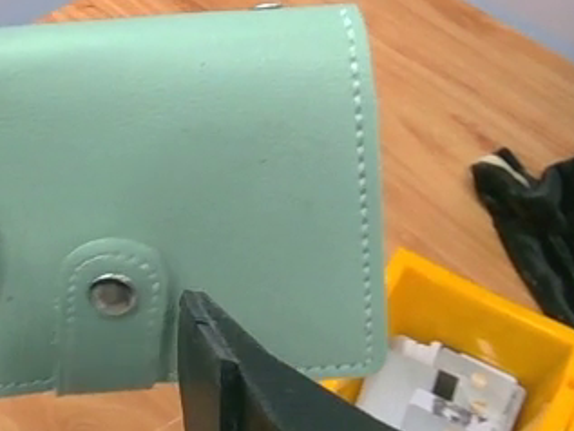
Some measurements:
In this photo, does point column 321, row 131 lie less than 32 cm from the point the shot was taken from? Answer yes or no.
Yes
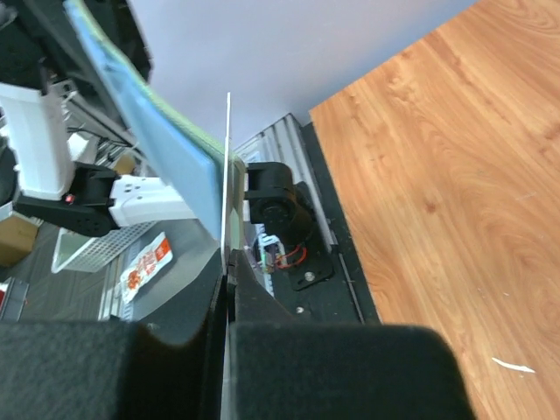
In this photo, does point column 409, row 137 lie less than 80 cm from the point the shot was taken from? Answer yes or no.
Yes
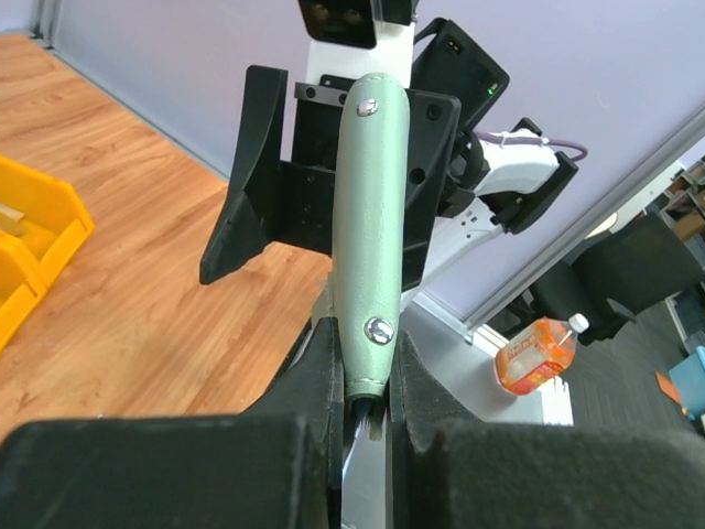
In this photo, does point column 701, row 482 lie less than 5 cm from the point the shot was taken from? Answer yes or no.
Yes
